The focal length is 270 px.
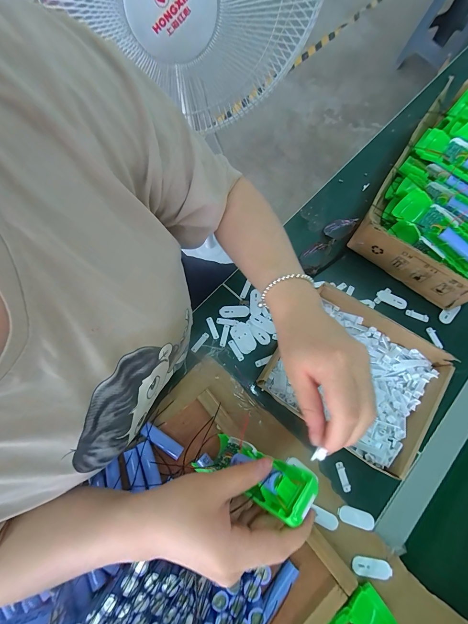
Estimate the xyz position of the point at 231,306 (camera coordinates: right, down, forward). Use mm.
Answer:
(-4, -9, 461)

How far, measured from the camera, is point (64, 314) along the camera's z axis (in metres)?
0.191

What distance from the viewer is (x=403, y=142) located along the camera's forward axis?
0.550 metres

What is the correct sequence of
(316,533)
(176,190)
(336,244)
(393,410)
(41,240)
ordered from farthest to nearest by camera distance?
(336,244) > (393,410) > (316,533) > (176,190) > (41,240)

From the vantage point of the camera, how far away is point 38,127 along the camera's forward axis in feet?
0.562

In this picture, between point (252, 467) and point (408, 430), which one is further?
point (408, 430)

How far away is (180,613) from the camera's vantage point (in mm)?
278

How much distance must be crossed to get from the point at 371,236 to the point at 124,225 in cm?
37.2

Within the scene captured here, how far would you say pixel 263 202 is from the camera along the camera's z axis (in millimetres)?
348

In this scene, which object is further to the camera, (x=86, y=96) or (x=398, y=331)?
(x=398, y=331)

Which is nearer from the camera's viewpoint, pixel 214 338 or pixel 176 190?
pixel 176 190

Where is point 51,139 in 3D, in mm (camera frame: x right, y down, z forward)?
(-119, -112, 176)

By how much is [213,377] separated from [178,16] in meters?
0.449

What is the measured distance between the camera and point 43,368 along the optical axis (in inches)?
7.39

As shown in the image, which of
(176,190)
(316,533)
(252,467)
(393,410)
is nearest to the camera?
(252,467)

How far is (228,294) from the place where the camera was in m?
0.472

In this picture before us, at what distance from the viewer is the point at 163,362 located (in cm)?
30.3

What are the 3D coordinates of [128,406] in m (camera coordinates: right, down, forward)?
(-0.105, 0.094, 0.269)

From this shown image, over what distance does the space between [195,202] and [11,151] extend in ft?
0.544

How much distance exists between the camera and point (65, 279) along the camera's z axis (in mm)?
189

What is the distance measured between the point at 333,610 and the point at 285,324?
353mm

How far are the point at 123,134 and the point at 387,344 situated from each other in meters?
0.424

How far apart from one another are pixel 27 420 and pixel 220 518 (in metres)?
0.159
